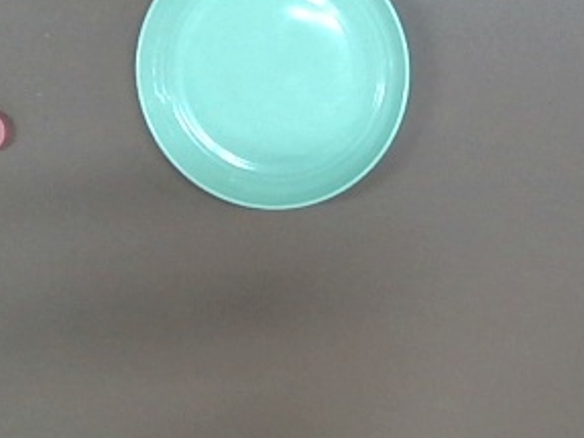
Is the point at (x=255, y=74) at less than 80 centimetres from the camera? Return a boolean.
true
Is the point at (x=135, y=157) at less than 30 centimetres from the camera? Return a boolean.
false
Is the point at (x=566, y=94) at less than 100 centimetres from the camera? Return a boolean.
true
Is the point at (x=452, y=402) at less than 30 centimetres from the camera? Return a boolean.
false
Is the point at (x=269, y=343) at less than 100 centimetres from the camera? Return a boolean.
true
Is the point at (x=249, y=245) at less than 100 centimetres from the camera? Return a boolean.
true
